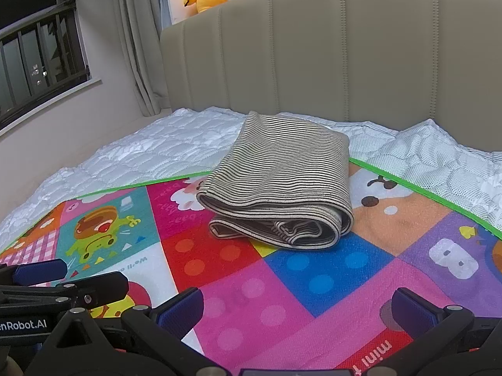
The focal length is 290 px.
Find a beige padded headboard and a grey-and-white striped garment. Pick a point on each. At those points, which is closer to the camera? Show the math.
Beige padded headboard: pixel (370, 48), depth ≈ 45.4 cm
Grey-and-white striped garment: pixel (281, 188), depth ≈ 29.5 cm
Comparison: 29.5 < 45.4
Answer: grey-and-white striped garment
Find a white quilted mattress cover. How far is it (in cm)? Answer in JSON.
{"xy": [487, 175], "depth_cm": 35.2}
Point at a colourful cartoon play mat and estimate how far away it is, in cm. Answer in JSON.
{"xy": [331, 280], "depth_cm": 25.3}
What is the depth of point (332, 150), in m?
0.34
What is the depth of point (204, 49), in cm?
69.0
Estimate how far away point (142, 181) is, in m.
0.48
